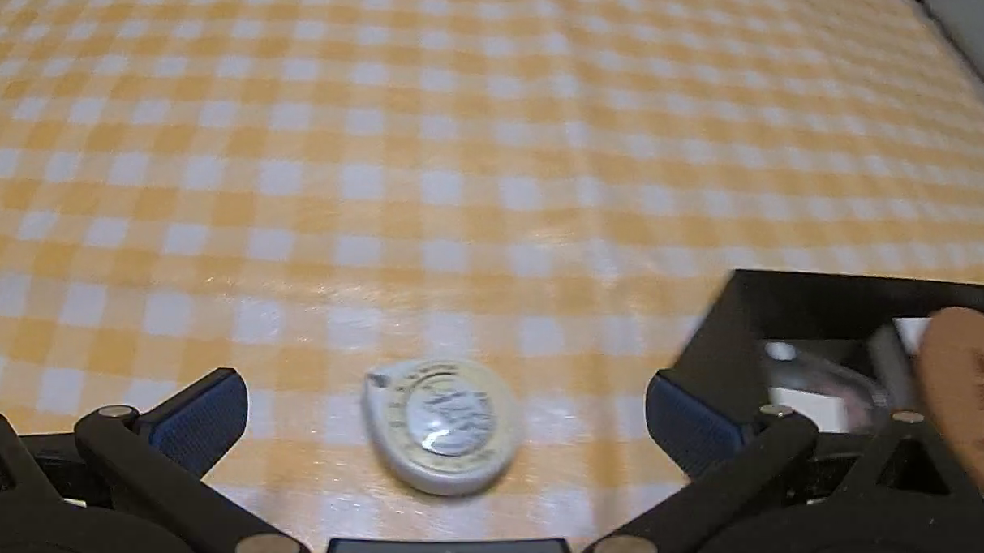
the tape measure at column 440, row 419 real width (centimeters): 5.3
